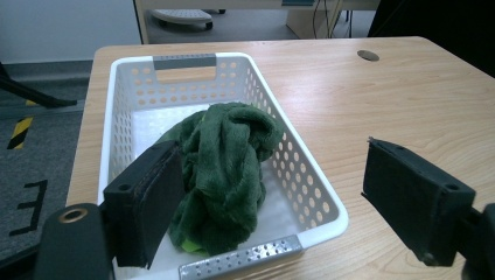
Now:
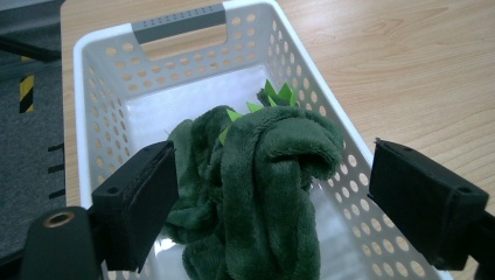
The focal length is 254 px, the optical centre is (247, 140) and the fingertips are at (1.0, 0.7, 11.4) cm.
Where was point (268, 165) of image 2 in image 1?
[230, 122]
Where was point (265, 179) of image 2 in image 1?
[227, 129]
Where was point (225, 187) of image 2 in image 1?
[203, 134]
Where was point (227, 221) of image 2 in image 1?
[200, 154]
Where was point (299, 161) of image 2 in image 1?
[250, 127]
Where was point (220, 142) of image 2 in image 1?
[201, 121]
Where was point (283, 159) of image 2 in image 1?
[240, 122]
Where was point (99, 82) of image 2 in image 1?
[121, 90]
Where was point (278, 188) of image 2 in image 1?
[234, 134]
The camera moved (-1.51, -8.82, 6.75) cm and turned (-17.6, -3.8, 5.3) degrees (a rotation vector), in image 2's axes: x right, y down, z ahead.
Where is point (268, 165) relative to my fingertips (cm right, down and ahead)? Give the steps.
Same point in image 1: (230, 122)
Lens distortion: small
With the camera's turn undone = (230, 122) rotated by (17.6, 3.8, -5.3) degrees = (241, 40)
Parallax in y = 40 − 165 = -125 px
Pixels from centre = 40 − 140 = -100 px
Depth = (focal length × move down − pixels from centre × move ahead) / parallax = (254 × (-8.82) − (-100) × 6.75) / (-125) = (-2240.28 − (-675)) / (-125) = -1565.28 / (-125) = 12.5 cm
Right of the camera = (x − centre x) × depth / focal length = (268 − 247) × 12.5 / 254 = 1.0 cm
Down from the camera = (y − centre y) × depth / focal length = (165 − 140) × 12.5 / 254 = 1.2 cm
From the fingertips = (right, down, depth) − fingertips = (1.0, 1.2, 12.5) − (1.0, 0.7, 11.4) = (0.0, 0.5, 1.1) cm
Would the fingertips close on that exact spot? maybe
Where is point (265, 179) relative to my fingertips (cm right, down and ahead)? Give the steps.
Same point in image 1: (227, 129)
Lens distortion: small
With the camera's turn undone = (227, 129) rotated by (17.6, 3.8, -5.3) degrees = (239, 49)
Parallax in y = 49 − 179 = -130 px
Pixels from centre = 49 − 140 = -91 px
Depth = (focal length × move down − pixels from centre × move ahead) / parallax = (254 × (-8.82) − (-91) × 6.75) / (-130) = (-2240.28 − (-614.25)) / (-130) = -1626.03 / (-130) = 12.5 cm
Right of the camera = (x − centre x) × depth / focal length = (265 − 247) × 12.5 / 254 = 0.9 cm
Down from the camera = (y − centre y) × depth / focal length = (179 − 140) × 12.5 / 254 = 1.9 cm
From the fingertips = (right, down, depth) − fingertips = (0.9, 1.9, 12.5) − (1.0, 0.7, 11.4) = (-0.1, 1.2, 1.1) cm
Would the fingertips close on that exact spot? maybe
